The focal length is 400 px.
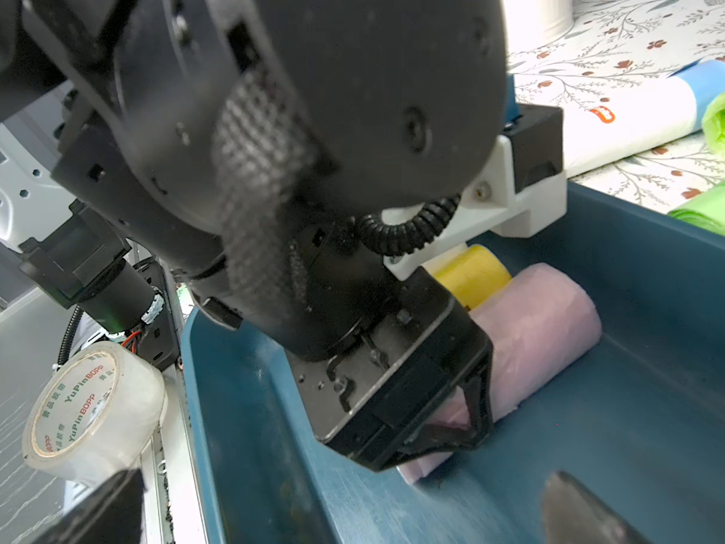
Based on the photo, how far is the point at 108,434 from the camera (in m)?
0.29

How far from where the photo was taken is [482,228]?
0.16 m

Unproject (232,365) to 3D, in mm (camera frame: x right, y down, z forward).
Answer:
(-100, 66, 303)

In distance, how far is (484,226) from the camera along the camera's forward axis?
164 mm

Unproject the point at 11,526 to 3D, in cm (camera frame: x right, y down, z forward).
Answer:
(-29.0, 19.5, 32.0)

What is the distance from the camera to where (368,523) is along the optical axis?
8.76 inches

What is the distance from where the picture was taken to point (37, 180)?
1.065 ft

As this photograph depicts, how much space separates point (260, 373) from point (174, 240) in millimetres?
222

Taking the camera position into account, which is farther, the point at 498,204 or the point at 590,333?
the point at 590,333

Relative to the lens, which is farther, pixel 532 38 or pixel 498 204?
pixel 532 38

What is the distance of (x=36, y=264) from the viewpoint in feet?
1.12

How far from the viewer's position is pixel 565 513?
0.295 feet

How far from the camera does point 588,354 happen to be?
0.24m

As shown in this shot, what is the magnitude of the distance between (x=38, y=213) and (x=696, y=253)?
1.486ft

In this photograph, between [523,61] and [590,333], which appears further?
[523,61]

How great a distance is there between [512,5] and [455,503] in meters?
0.54

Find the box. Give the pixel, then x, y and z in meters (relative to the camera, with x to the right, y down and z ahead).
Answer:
[719, 300], at (0.158, 0.011, 0.184)

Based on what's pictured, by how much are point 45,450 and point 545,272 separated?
1.220 feet
